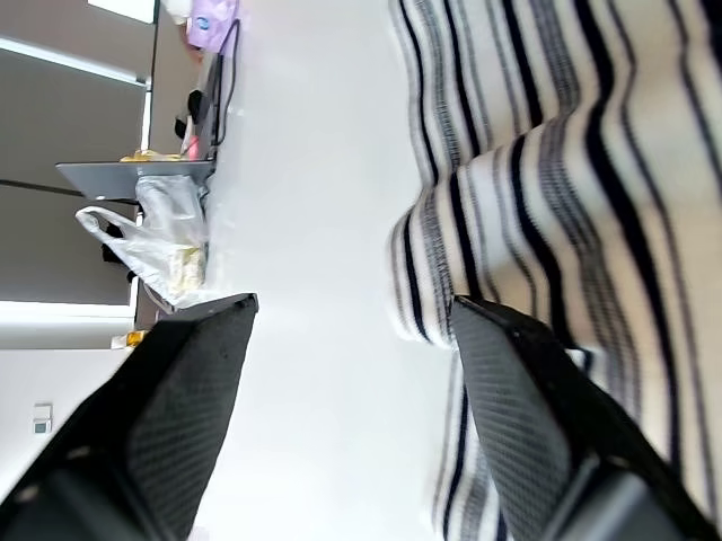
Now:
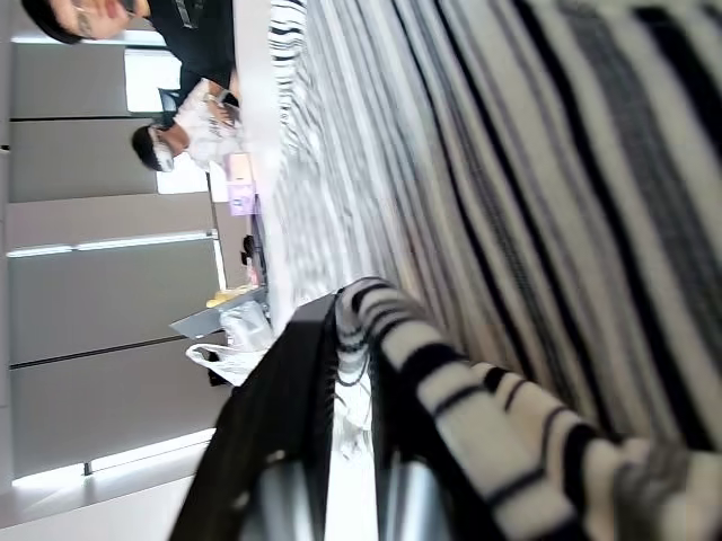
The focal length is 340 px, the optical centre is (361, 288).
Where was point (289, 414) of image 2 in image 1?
on the gripper
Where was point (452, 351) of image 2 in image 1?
on the gripper
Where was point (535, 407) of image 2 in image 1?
out of view
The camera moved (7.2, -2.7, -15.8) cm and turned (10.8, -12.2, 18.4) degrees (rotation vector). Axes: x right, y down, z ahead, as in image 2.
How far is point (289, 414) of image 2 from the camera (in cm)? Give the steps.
Match in image 1: it moves with the camera, so can't triangulate
Depth ≈ 5.9 cm
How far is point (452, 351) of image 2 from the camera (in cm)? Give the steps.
Match in image 1: it moves with the camera, so can't triangulate
Depth ≈ 7.4 cm
